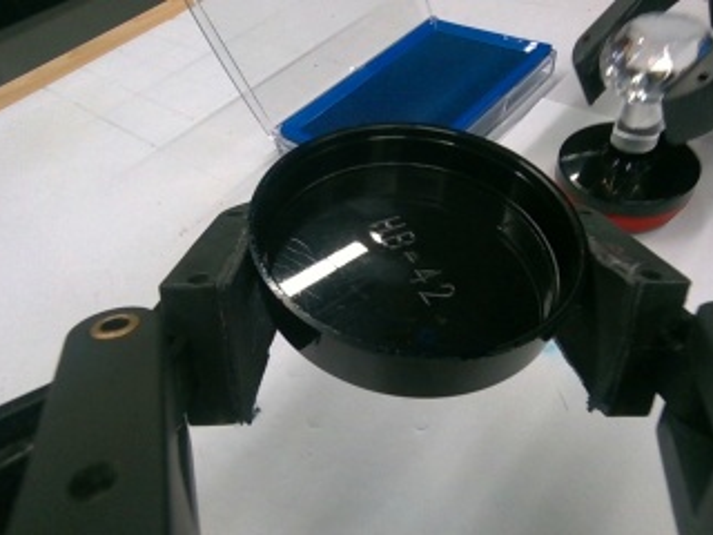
If I'm looking through this camera, how far away is the round stamp near (x=629, y=166)? No need to be exact. -> 180 millimeters.
Estimate depth: the round black cap near (x=415, y=266). No need to be exact. -> 101 millimeters.
Tell me the distance from the viewpoint to the spot at (x=424, y=391). No need to be exact. -> 76 millimeters.
